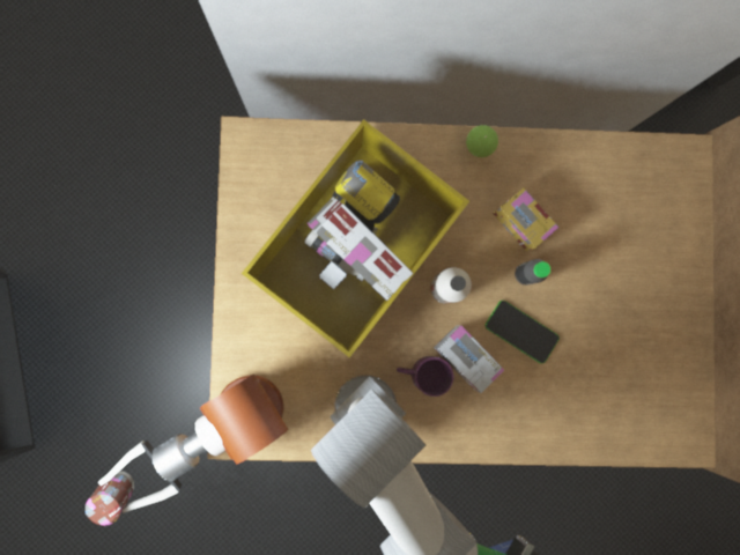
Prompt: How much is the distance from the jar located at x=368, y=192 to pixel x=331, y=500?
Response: 1.16 meters

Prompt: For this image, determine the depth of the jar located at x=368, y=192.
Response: 1.29 meters

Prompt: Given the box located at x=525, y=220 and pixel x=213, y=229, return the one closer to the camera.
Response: the box located at x=525, y=220

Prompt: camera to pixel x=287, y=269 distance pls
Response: 1.47 meters

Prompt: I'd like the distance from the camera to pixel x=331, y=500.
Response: 2.09 meters

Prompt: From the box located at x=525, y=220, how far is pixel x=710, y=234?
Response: 0.44 meters

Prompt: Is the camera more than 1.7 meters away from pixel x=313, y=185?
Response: no

